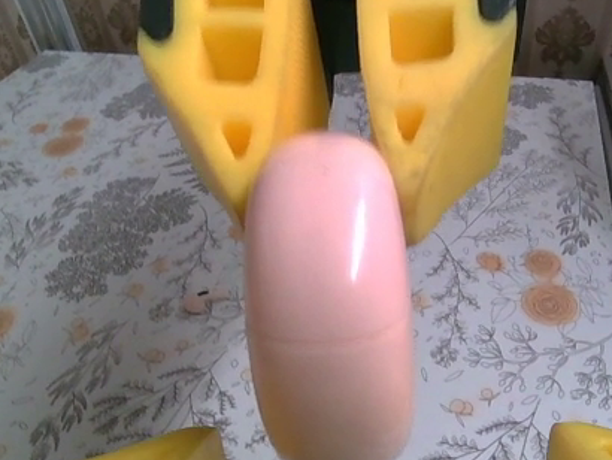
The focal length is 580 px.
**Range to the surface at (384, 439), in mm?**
71

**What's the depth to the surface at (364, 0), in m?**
0.094

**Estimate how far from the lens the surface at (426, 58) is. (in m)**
0.099

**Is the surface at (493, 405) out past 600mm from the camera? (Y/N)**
N.

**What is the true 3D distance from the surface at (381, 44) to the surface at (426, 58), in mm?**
11

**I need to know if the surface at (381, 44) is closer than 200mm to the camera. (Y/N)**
Y.

